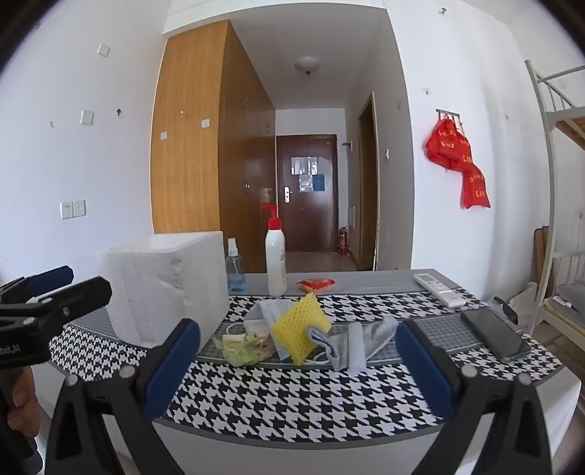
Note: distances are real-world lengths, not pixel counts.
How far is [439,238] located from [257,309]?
1408 millimetres

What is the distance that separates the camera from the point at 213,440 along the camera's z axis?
15.5cm

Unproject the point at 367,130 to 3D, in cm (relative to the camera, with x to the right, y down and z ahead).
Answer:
(91.7, -133.6, 260.5)

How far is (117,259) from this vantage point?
27.0 cm

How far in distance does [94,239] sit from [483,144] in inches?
102.28

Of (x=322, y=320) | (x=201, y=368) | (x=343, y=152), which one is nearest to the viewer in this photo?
(x=201, y=368)

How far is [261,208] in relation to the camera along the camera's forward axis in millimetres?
2709

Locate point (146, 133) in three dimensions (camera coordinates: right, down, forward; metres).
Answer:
(-1.102, -0.809, 1.411)

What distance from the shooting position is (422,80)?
3.804 feet

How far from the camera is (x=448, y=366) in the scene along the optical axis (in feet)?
0.200

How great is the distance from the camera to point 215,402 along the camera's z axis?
21.0 centimetres

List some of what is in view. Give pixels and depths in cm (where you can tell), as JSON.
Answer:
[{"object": "yellow mesh sponge", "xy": [296, 322]}, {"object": "small spray bottle", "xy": [235, 272], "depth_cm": 54.4}, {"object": "remote", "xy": [439, 288], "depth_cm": 44.9}, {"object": "red packet", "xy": [316, 284], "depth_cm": 52.0}, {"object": "dark phone", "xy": [497, 334]}, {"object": "white pump bottle", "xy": [275, 260], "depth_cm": 49.9}]

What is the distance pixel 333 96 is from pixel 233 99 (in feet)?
6.991

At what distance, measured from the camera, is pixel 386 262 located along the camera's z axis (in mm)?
1900

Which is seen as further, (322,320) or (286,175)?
(286,175)

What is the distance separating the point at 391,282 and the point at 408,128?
121.2cm

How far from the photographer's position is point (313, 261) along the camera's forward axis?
349.4cm

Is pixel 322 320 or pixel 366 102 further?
pixel 366 102
